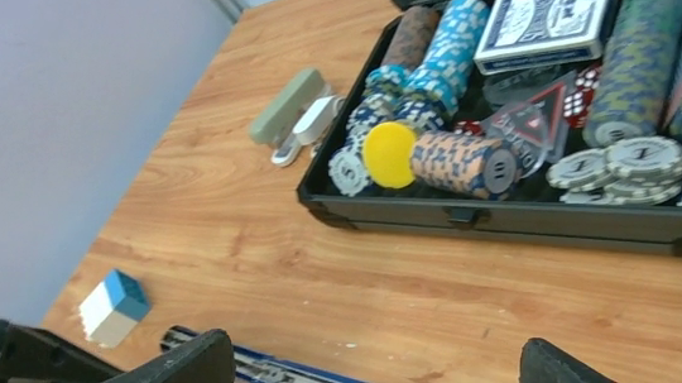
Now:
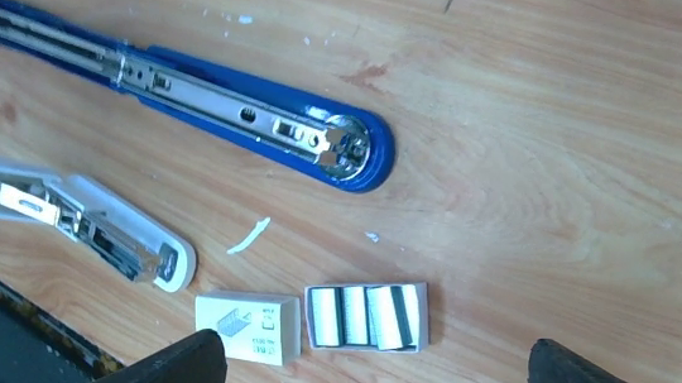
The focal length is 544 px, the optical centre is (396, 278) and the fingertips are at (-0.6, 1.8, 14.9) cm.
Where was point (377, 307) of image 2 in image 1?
out of view
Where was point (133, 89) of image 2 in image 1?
[266, 382]
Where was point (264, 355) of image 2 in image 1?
out of view
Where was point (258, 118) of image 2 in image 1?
out of view
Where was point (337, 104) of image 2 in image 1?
out of view
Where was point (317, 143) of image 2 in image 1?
out of view
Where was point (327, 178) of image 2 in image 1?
out of view
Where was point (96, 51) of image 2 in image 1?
[247, 361]
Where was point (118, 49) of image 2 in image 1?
[263, 358]
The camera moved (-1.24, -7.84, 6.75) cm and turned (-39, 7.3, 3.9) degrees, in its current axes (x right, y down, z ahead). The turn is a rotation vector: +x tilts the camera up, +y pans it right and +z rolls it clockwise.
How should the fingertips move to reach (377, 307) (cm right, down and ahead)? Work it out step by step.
Same point in image 1: out of view, so can't triangulate
Estimated depth ≈ 23.6 cm
Right of the camera = (x - centre x) × depth / focal length = (377 - 396) × 23.6 / 544 = -0.8 cm
Down from the camera = (y - centre y) × depth / focal length = (307 - 278) × 23.6 / 544 = 1.3 cm
From the fingertips = (right, down, depth) - fingertips = (-0.8, 1.3, 23.6) - (-0.6, 1.8, 14.9) = (-0.2, -0.5, 8.7) cm
Between the fingers? no
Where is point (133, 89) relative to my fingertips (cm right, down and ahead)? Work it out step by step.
Same point in image 1: (266, 382)
Lens distortion: small
Without the rotation = (266, 382) rotated by (39, -7.3, -3.9) degrees = (163, -4)
Shift in y = -4 - 89 = -93 px
Pixels from centre = -4 - 278 = -282 px
Depth = (focal length × move down - pixels from centre × move ahead) / shift = (544 × (-7.84) - (-282) × 6.75) / (-93) = (-4264.96 - (-1903.5)) / (-93) = -2361.46 / (-93) = 25.4 cm
Right of the camera = (x - centre x) × depth / focal length = (133 - 396) × 25.4 / 544 = -12.3 cm
Down from the camera = (y - centre y) × depth / focal length = (89 - 278) × 25.4 / 544 = -8.8 cm
From the fingertips = (right, down, depth) - fingertips = (-12.3, -8.8, 25.4) - (-0.6, 1.8, 14.9) = (-11.7, -10.6, 10.5) cm
Between the fingers? no
